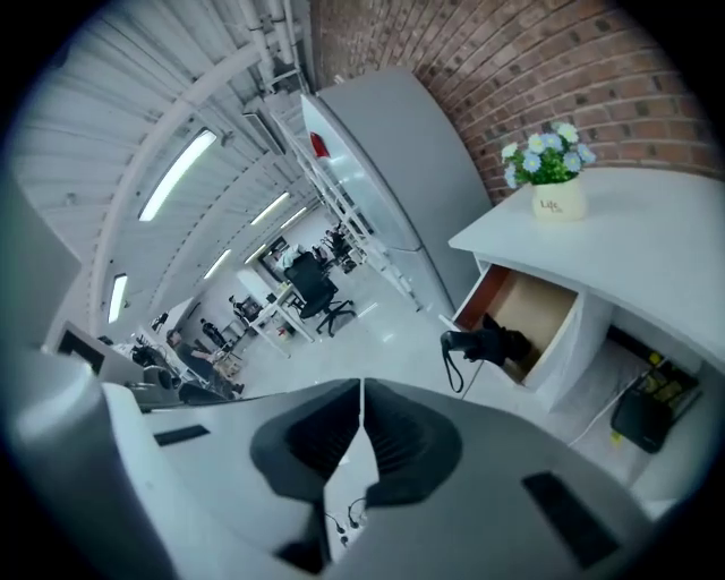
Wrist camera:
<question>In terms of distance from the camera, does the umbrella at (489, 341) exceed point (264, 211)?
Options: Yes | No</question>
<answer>No</answer>
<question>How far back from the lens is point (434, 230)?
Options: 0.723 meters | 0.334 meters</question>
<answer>0.723 meters</answer>
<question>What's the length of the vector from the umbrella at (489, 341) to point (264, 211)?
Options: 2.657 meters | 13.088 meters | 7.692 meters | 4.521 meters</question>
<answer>4.521 meters</answer>
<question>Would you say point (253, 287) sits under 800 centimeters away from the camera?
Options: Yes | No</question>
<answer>Yes</answer>
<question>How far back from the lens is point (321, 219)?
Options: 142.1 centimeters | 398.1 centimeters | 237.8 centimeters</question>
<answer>398.1 centimeters</answer>
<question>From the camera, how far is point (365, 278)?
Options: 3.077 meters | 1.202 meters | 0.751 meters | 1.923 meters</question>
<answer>3.077 meters</answer>
